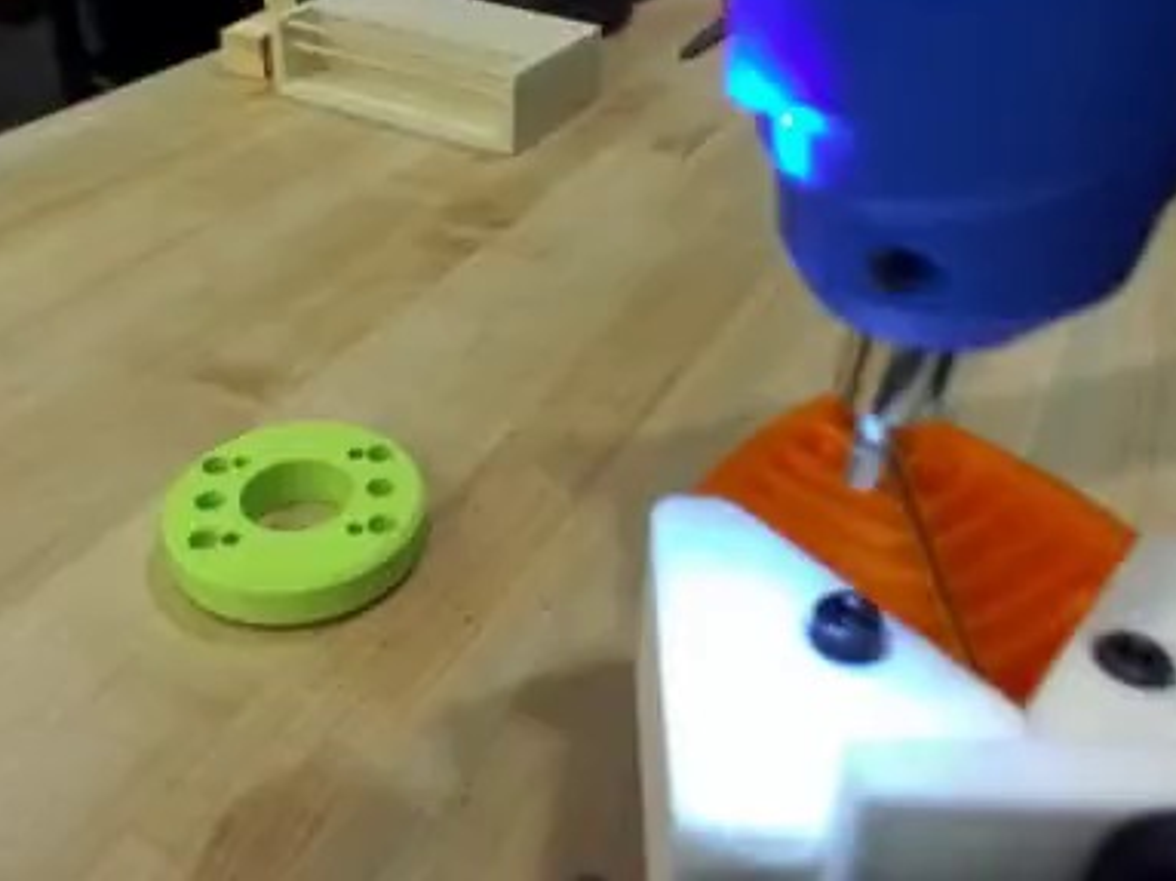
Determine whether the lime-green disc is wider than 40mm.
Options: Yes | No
Yes
